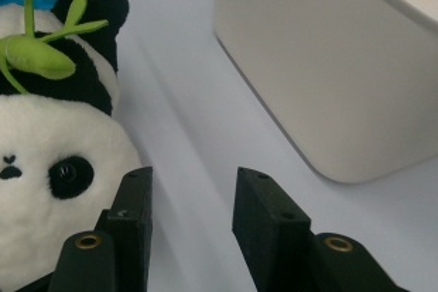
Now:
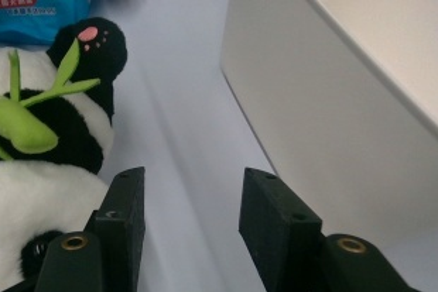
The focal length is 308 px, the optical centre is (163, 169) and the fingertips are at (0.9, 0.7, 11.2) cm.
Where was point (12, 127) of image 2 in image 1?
[32, 54]
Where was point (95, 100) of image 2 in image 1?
[100, 53]
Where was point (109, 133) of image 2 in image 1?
[115, 84]
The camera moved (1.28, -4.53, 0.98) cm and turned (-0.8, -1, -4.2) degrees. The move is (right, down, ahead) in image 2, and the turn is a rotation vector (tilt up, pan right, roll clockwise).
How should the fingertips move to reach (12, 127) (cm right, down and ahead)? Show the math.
In image 1: (32, 54)
Lens distortion: small
With the camera's turn undone = (32, 54) rotated by (0.8, 1, 4.2) degrees = (46, 41)
Parallax in y = 41 - 127 = -86 px
Pixels from centre = 41 - 169 = -128 px
Depth = (focal length · move down - pixels from centre · move ahead) / parallax = (308 · (-4.53) - (-128) · 0.98) / (-86) = (-1395.24 - (-125.44)) / (-86) = -1269.8 / (-86) = 14.8 cm
Right of the camera = (x - centre x) · depth / focal length = (12 - 163) · 14.8 / 308 = -7.3 cm
Down from the camera = (y - centre y) · depth / focal length = (127 - 169) · 14.8 / 308 = -2.0 cm
Offset = (right, down, depth) - fingertips = (-7.3, -2.0, 14.8) - (0.9, 0.7, 11.2) = (-8.2, -2.7, 3.6) cm
Between the fingers? no
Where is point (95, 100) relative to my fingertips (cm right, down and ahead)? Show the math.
In image 1: (100, 53)
Lens distortion: small
With the camera's turn undone = (100, 53) rotated by (0.8, 1, 4.2) degrees = (114, 44)
Parallax in y = 44 - 100 = -56 px
Pixels from centre = 44 - 169 = -125 px
Depth = (focal length · move down - pixels from centre · move ahead) / parallax = (308 · (-4.53) - (-125) · 0.98) / (-56) = (-1395.24 - (-122.5)) / (-56) = -1272.74 / (-56) = 22.7 cm
Right of the camera = (x - centre x) · depth / focal length = (95 - 163) · 22.7 / 308 = -5.0 cm
Down from the camera = (y - centre y) · depth / focal length = (100 - 169) · 22.7 / 308 = -5.1 cm
Offset = (right, down, depth) - fingertips = (-5.0, -5.1, 22.7) - (0.9, 0.7, 11.2) = (-5.9, -5.8, 11.5) cm
Between the fingers? no
